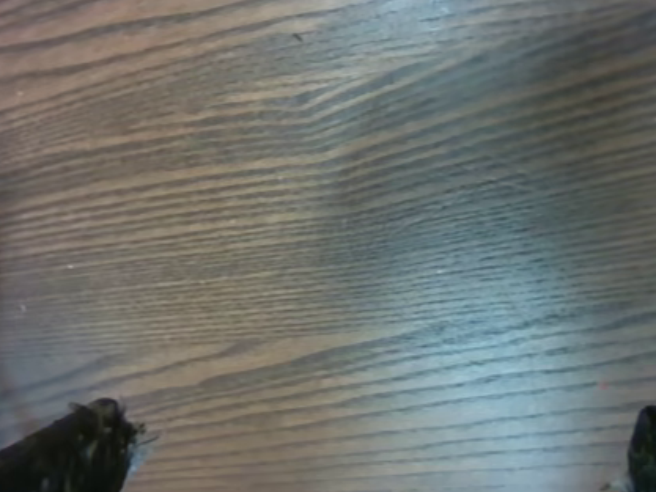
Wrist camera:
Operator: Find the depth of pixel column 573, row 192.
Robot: about 14.9 cm
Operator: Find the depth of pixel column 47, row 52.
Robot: about 18.6 cm
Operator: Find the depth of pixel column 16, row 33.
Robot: about 18.7 cm
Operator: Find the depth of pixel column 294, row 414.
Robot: about 23.1 cm
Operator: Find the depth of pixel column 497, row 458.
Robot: about 20.6 cm
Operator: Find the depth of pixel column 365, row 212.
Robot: about 17.5 cm
